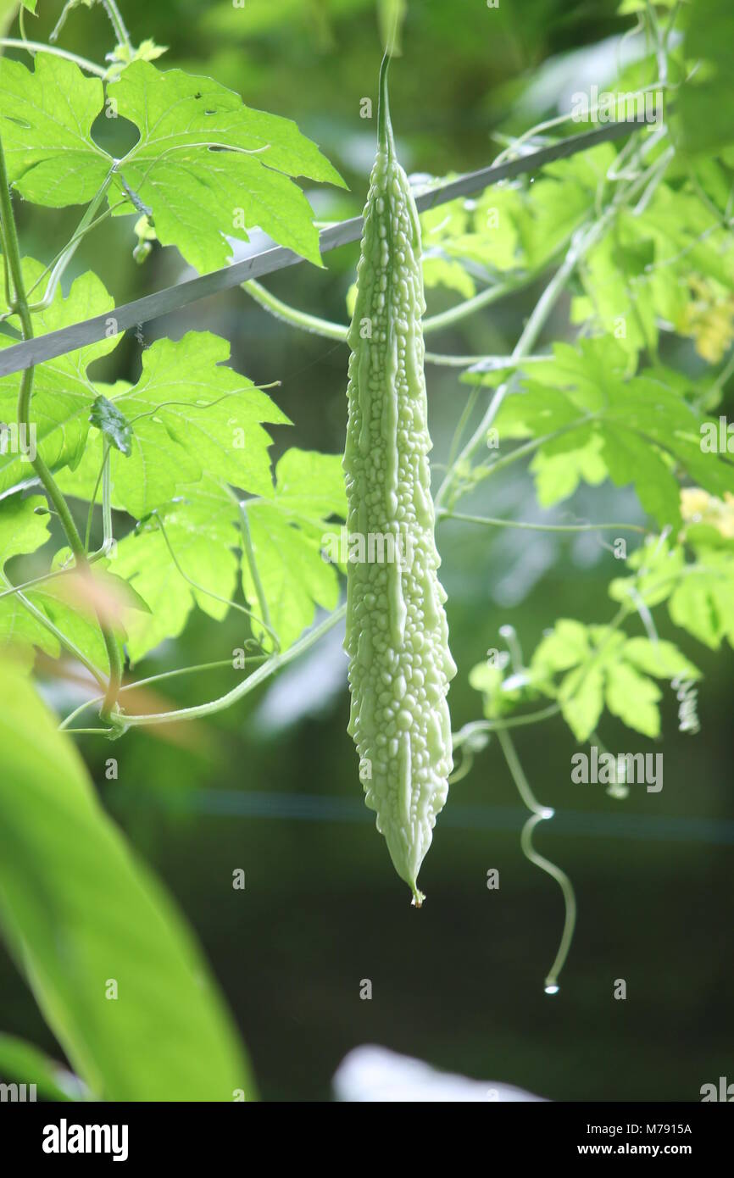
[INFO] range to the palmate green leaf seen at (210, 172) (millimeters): 538
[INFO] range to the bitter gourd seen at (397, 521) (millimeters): 466
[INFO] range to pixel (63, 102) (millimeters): 538
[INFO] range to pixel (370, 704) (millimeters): 465
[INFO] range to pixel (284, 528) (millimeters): 664
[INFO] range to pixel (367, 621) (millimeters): 465
